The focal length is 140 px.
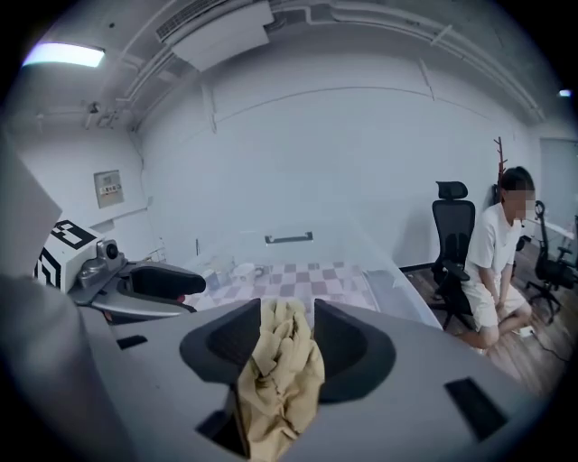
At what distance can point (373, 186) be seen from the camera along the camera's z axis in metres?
1.183

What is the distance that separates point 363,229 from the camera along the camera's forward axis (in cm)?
134.8

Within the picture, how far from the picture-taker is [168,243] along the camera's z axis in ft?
6.506

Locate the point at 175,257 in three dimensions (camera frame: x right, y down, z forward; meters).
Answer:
(-2.061, 0.446, 2.078)

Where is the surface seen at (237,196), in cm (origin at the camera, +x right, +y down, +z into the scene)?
(-58.5, -43.1, 149.3)

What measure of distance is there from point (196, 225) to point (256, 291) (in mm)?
1671

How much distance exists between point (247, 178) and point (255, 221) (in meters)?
0.499

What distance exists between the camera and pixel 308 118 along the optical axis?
3.567 feet

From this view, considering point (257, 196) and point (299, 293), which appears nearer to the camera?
point (299, 293)

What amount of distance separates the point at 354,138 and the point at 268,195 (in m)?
1.041

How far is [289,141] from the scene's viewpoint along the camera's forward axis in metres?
1.195

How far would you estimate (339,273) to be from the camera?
61.1cm

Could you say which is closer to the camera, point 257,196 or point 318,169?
point 318,169

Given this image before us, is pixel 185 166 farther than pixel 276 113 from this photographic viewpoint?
Yes

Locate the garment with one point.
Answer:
(281,380)

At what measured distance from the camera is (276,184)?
1367 millimetres

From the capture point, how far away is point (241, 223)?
5.256 ft

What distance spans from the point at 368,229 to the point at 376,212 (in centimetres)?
19.7
